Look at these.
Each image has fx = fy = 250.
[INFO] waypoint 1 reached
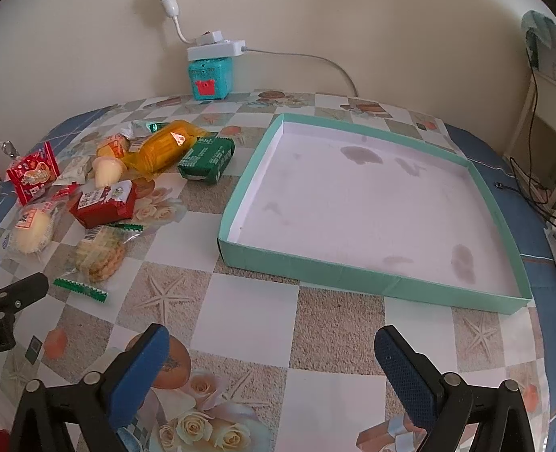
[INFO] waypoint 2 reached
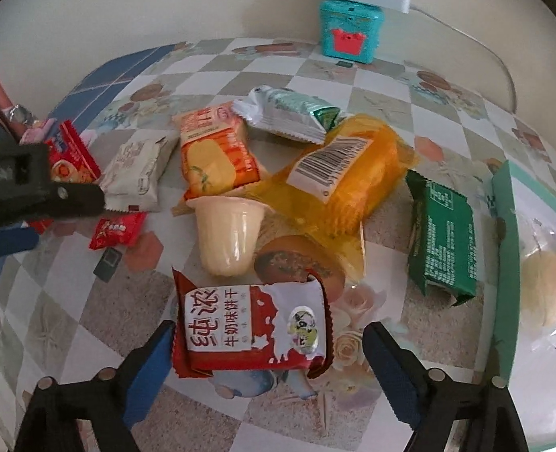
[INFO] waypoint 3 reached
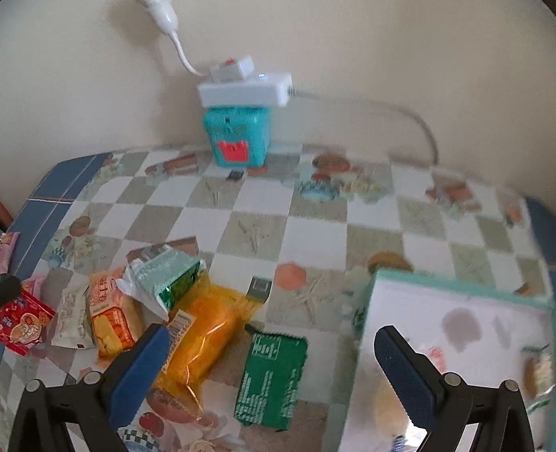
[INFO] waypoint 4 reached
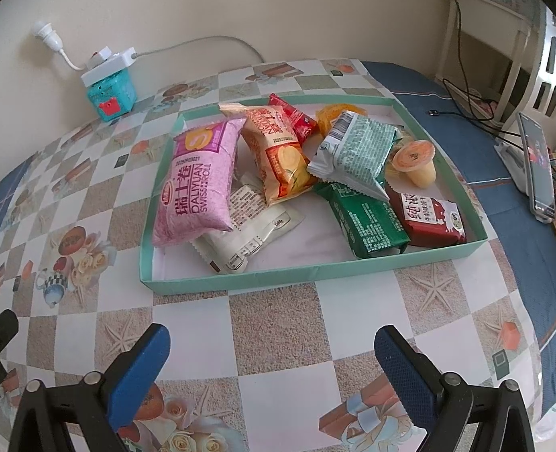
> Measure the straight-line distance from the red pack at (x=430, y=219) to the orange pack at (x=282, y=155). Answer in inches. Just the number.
5.2
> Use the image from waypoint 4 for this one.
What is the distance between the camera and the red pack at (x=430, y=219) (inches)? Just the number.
7.0
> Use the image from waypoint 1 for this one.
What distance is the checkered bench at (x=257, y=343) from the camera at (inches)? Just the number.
5.7
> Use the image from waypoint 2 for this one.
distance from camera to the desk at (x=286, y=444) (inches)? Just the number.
3.6
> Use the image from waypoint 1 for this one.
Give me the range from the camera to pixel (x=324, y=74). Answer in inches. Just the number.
17.9
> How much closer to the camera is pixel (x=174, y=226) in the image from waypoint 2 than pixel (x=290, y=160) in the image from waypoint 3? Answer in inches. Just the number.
7.6
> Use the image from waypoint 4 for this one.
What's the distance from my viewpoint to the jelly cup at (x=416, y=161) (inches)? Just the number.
7.9
